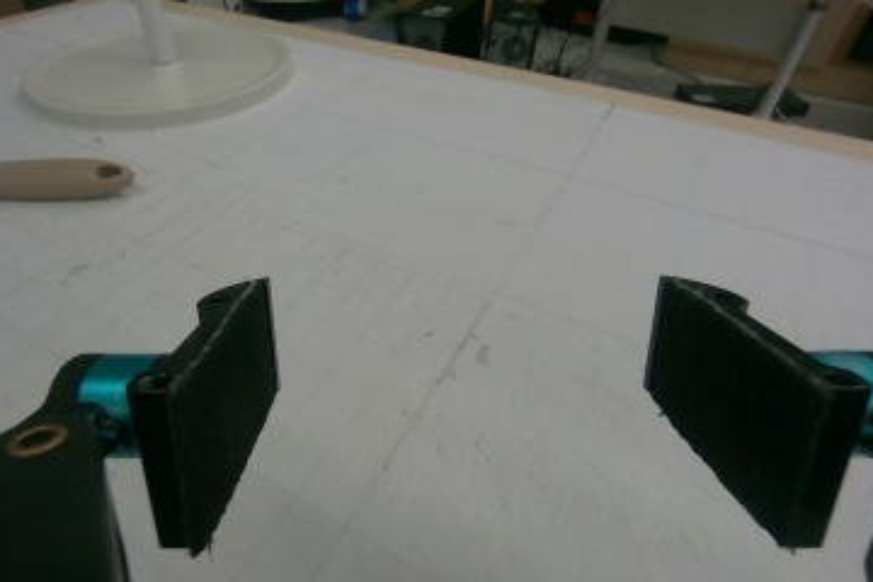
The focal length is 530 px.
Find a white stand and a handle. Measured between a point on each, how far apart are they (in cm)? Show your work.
White stand: pixel (98, 86), depth ~ 40.0 cm
Handle: pixel (69, 178), depth ~ 29.1 cm
Difference across the image ~ 10.5 cm
Depth difference = 40.0 - 29.1 = 10.9 cm
Total distance = sqrt(difference across the image**2 + depth difference**2) = sqrt(10.5**2 + 10.9**2) = 15.1 cm
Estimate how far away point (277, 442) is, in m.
0.19
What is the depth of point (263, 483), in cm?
17.7
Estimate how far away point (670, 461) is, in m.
0.19
